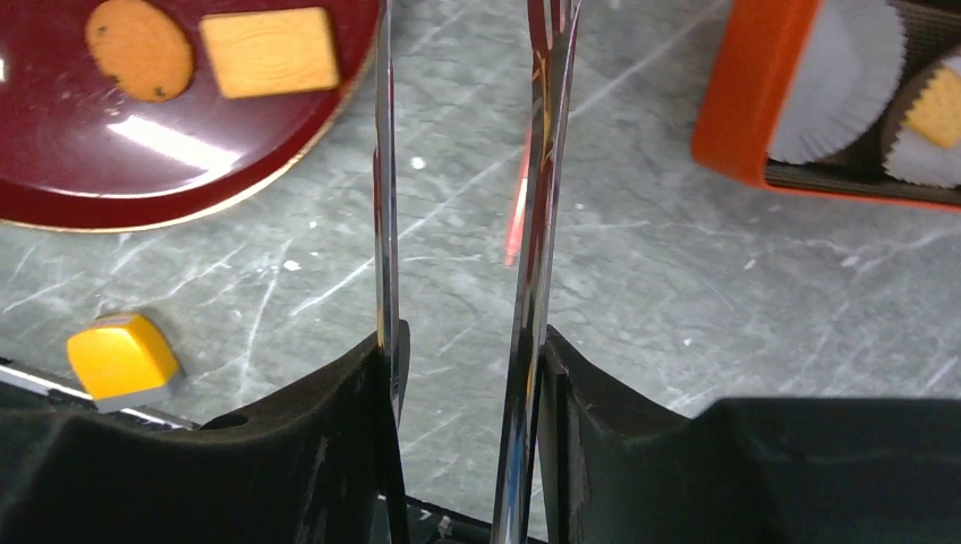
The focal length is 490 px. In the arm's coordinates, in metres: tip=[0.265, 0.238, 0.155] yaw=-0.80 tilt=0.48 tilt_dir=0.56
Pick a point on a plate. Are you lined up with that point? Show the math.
Plate: pixel (118, 163)
Spot straight below the gripper: (454, 203)
Error right in the image ~ -0.170 m
Error up in the image ~ 0.030 m
Image right, in the arm's axes = (cos(yaw), sin(yaw)) = (cos(-0.80), sin(-0.80)) = (0.697, -0.717)
Image up, in the arm's axes = (-sin(yaw), cos(yaw)) = (0.717, 0.697)
Move = error right * image right + error up * image up = -0.170 * (0.697, -0.717) + 0.030 * (0.717, 0.697) = (-0.097, 0.143) m
Goal = tip + move = (0.265, 0.238) + (-0.097, 0.143) = (0.168, 0.381) m
Distance to move = sqrt((-0.097)**2 + 0.143**2) = 0.173 m
Lined up (within 0.02 m)? 0.173 >= 0.02, so no
